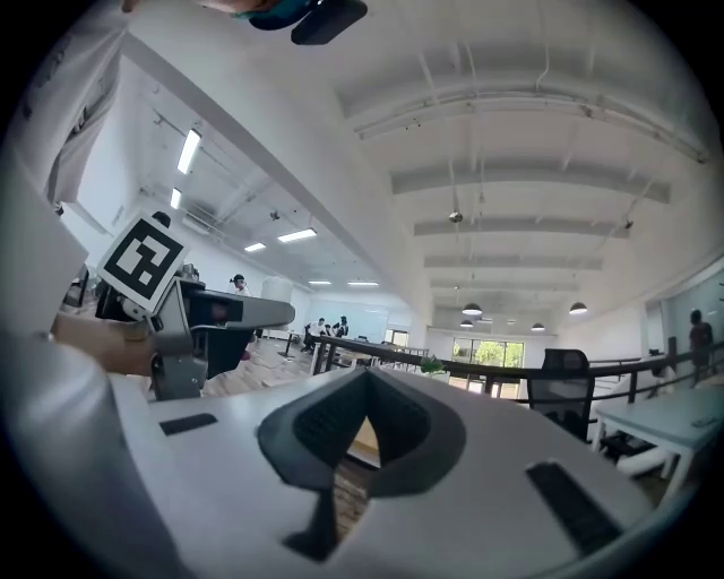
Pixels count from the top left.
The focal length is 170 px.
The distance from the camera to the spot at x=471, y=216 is 3.00 meters.
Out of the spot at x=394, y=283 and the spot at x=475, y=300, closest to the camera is the spot at x=394, y=283.
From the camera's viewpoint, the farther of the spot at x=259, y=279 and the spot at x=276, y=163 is the spot at x=259, y=279.
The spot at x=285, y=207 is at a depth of 3.57 meters.
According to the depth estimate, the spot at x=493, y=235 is 3.27 meters from the camera.
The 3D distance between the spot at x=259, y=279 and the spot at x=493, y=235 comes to 7.61 meters.
